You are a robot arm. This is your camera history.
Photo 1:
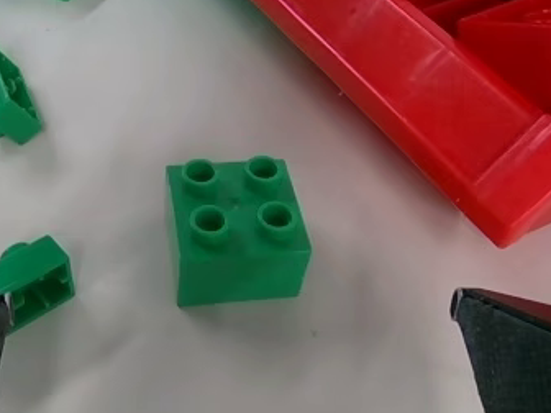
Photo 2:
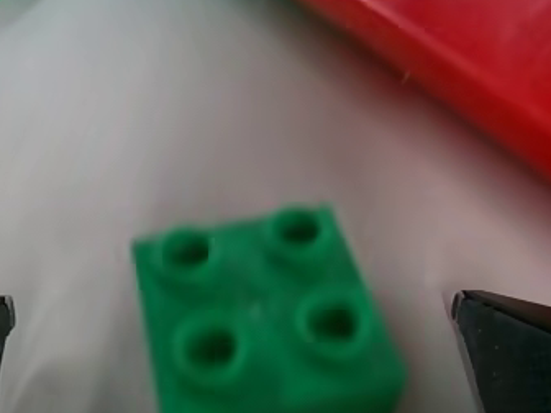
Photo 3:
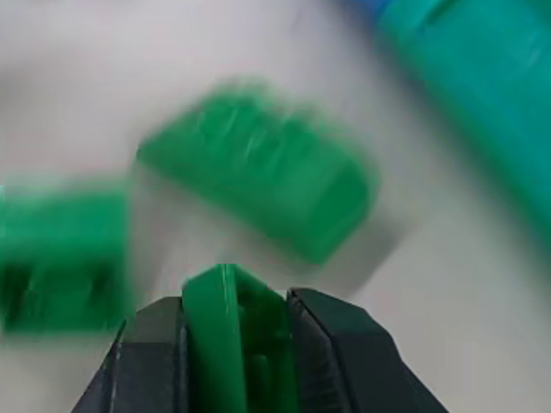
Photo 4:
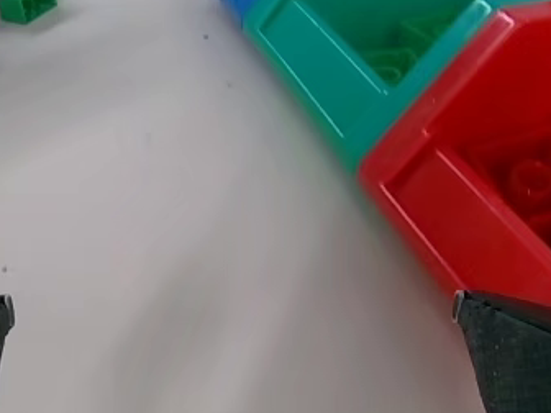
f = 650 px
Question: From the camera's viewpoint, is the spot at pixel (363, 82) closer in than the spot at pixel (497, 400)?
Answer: no

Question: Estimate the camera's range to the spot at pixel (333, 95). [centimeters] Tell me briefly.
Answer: About 24.9 cm.

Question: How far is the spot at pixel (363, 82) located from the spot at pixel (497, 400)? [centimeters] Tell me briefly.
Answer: Somewhere around 16.4 cm.

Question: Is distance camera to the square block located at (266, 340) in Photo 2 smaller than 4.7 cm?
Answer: no

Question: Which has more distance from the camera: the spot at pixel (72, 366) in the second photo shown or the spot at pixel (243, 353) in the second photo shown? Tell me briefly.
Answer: The spot at pixel (72, 366) in the second photo shown is further away.

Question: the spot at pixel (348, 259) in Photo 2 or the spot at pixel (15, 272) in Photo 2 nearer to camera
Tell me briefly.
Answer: Closer: the spot at pixel (348, 259) in Photo 2

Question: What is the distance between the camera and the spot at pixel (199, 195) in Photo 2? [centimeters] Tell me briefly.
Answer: Maybe 12.8 cm.

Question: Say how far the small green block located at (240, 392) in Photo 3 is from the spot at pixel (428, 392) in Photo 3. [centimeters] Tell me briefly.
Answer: Around 2.4 cm, point to point.

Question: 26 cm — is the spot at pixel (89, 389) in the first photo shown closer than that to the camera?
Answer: yes

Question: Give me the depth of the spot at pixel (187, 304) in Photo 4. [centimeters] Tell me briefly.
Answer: Depth: 21.8 cm.

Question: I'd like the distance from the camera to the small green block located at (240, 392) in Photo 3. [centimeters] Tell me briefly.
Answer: Roughly 8.1 cm.

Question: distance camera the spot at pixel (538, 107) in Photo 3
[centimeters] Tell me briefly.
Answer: The camera is 15.4 cm from the spot at pixel (538, 107) in Photo 3.

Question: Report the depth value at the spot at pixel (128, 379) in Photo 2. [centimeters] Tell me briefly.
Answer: About 10.1 cm.

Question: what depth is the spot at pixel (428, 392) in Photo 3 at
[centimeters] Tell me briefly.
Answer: Approximately 7.1 cm.

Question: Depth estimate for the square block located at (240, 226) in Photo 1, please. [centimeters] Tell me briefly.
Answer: The square block located at (240, 226) in Photo 1 sits about 15.3 cm away.

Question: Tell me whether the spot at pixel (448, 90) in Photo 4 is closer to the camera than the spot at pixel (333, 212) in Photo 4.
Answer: yes

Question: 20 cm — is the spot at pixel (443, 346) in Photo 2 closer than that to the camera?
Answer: yes

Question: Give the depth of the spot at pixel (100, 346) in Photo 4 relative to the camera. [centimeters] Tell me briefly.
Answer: The spot at pixel (100, 346) in Photo 4 sits about 20.4 cm away.

